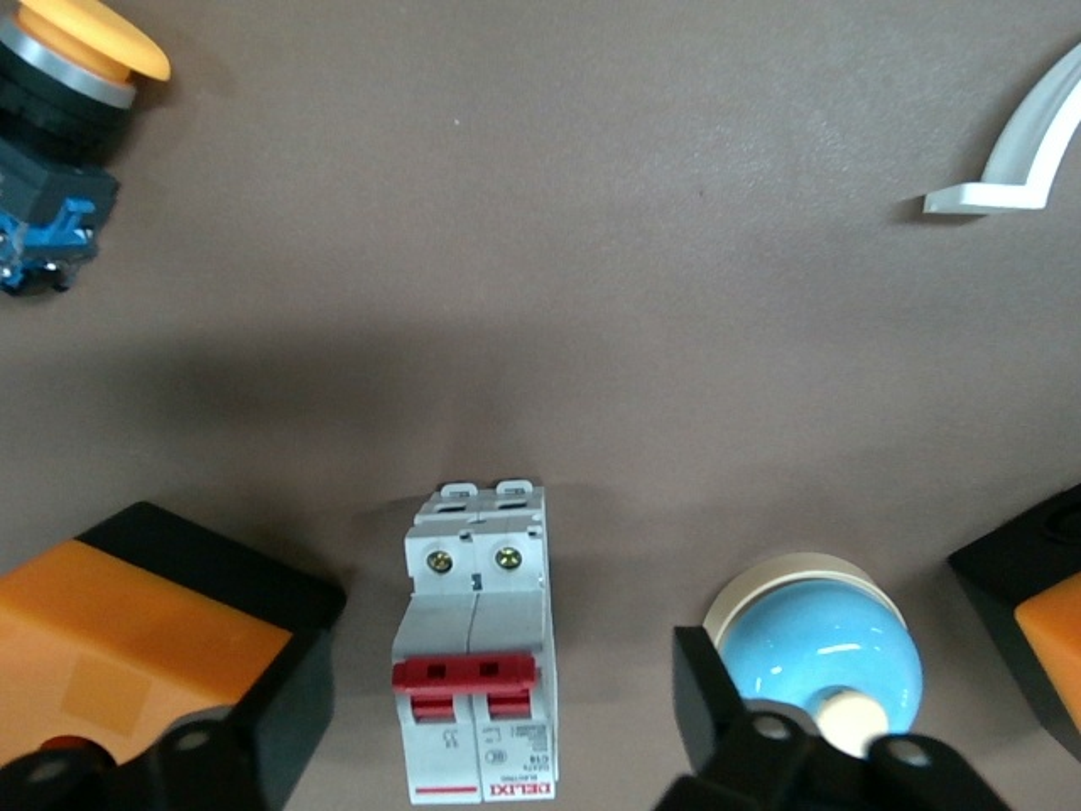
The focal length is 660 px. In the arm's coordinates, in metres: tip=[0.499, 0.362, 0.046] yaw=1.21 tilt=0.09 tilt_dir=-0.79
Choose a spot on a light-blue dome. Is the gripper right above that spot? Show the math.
Light-blue dome: pixel (811, 634)
Where the gripper would land: (501, 646)
Error right in the picture ≈ 0.085 m
Error up in the picture ≈ -0.008 m
Picture right, in the arm's axes = (cos(yaw), sin(yaw)) = (cos(1.21), sin(1.21)) = (0.353, 0.936)
Picture up, in the arm's axes = (-sin(yaw), cos(yaw)) = (-0.936, 0.353)
Move = error right * picture right + error up * picture up = 0.085 * (0.353, 0.936) + (-0.008) * (-0.936, 0.353) = (0.037, 0.077) m
New position = tip + move = (0.499, 0.362) + (0.037, 0.077) = (0.536, 0.439) m
Distance to move = sqrt(0.037^2 + 0.077^2) = 0.085 m
Lined up (within 0.02 m)? 0.085 >= 0.02, so no
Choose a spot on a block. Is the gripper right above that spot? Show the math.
Block: pixel (478, 752)
Where the gripper would land: (501, 646)
Error right in the picture ≈ -0.005 m
Error up in the picture ≈ -0.019 m
Picture right, in the arm's axes = (cos(yaw), sin(yaw)) = (cos(1.21), sin(1.21)) = (0.353, 0.936)
Picture up, in the arm's axes = (-sin(yaw), cos(yaw)) = (-0.936, 0.353)
Move = error right * picture right + error up * picture up = -0.005 * (0.353, 0.936) + (-0.019) * (-0.936, 0.353) = (0.016, -0.011) m
New position = tip + move = (0.499, 0.362) + (0.016, -0.011) = (0.515, 0.351) m
Distance to move = sqrt(0.016^2 + (-0.011)^2) = 0.019 m
Lined up (within 0.02 m)? 0.019 < 0.02, so yes
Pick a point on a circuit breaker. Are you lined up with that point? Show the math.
Circuit breaker: pixel (478, 661)
Where the gripper would land: (501, 646)
Error right in the picture ≈ -0.003 m
Error up in the picture ≈ 0.008 m, after correcting for the viewing angle (in raw pixels, the point is below the landing spot)
Picture right, in the arm's axes = (cos(yaw), sin(yaw)) = (cos(1.21), sin(1.21)) = (0.353, 0.936)
Picture up, in the arm's axes = (-sin(yaw), cos(yaw)) = (-0.936, 0.353)
Move = error right * picture right + error up * picture up = -0.003 * (0.353, 0.936) + 0.008 * (-0.936, 0.353) = (-0.009, 0.000) m
New position = tip + move = (0.499, 0.362) + (-0.009, 0.000) = (0.490, 0.362) m
Distance to move = sqrt((-0.009)^2 + 0.000^2) = 0.009 m
Lined up (within 0.02 m)? 0.009 < 0.02, so yes
